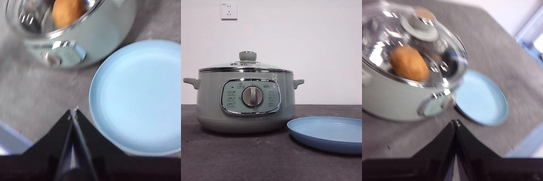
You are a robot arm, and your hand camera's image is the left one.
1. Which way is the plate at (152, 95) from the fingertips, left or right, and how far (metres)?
Right by 0.137 metres
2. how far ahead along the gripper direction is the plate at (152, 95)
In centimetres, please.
20.5 centimetres
